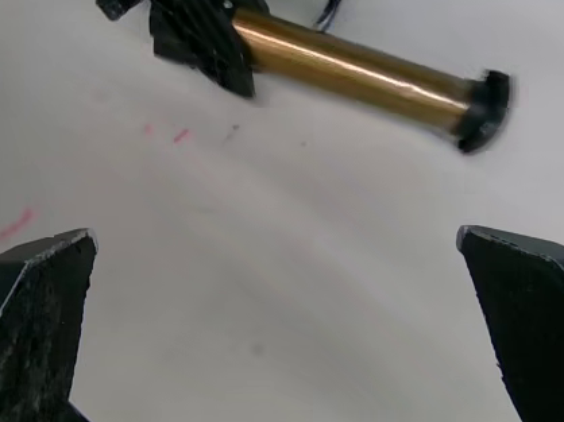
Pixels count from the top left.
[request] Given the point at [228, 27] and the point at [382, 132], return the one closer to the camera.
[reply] The point at [228, 27]
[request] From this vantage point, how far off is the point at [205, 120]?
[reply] Approximately 30.1 cm
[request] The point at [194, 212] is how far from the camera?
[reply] Approximately 27.2 cm
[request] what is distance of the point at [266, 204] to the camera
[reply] Approximately 28.1 cm
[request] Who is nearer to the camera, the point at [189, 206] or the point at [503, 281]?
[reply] The point at [503, 281]
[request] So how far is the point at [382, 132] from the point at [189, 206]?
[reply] Approximately 12.3 cm
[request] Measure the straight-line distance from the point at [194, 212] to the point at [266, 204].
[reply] Approximately 3.8 cm
